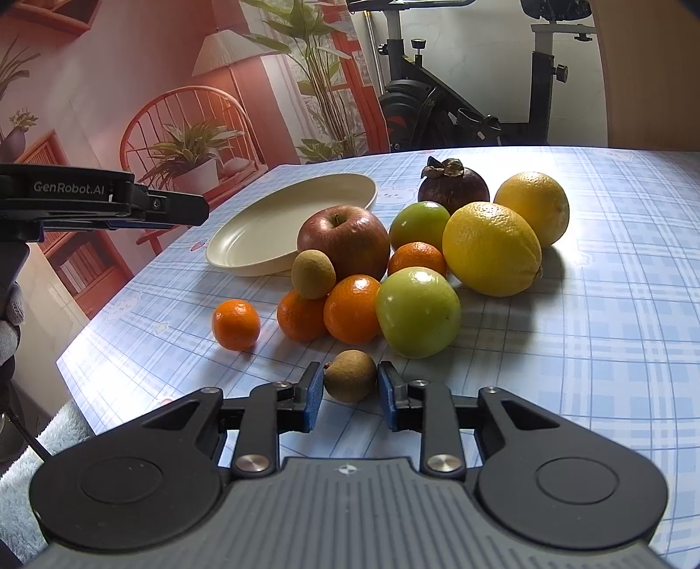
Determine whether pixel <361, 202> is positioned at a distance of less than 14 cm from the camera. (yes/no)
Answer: no
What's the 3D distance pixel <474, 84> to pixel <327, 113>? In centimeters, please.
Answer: 65.0
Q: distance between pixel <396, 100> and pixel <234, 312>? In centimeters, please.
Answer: 119.8
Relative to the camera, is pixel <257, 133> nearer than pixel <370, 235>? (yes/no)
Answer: no
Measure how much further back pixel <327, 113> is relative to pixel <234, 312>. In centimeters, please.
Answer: 78.8
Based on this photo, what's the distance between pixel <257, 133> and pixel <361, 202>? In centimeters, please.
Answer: 74.1
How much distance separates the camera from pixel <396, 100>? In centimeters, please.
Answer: 111.0
